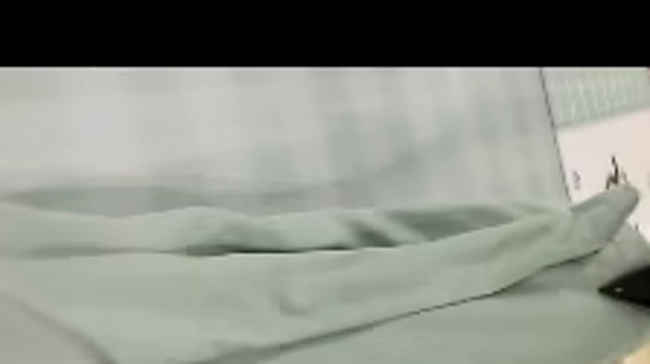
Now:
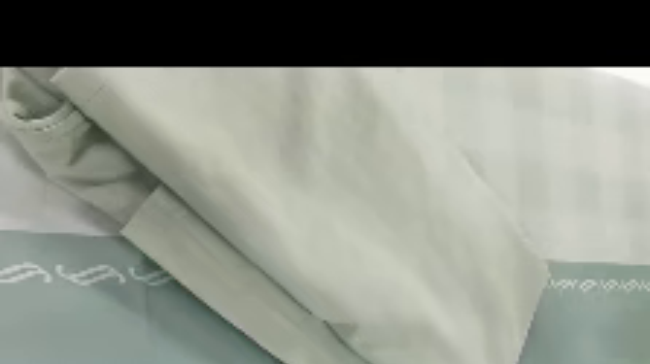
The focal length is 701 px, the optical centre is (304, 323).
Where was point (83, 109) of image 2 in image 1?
out of view
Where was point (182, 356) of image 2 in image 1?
out of view
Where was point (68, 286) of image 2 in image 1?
out of view
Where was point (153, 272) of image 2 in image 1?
out of view
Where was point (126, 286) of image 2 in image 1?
out of view
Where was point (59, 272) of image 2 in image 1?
out of view
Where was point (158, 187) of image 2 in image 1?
out of view
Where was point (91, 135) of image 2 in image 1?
out of view
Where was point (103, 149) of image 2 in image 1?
out of view
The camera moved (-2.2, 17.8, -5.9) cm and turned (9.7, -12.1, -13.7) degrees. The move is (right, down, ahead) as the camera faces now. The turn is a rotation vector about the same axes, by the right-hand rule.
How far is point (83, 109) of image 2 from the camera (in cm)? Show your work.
Same point in image 1: out of view, so can't triangulate
Depth ≈ 33.0 cm
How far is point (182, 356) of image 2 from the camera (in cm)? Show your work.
Same point in image 1: out of view, so can't triangulate
Depth ≈ 35.2 cm
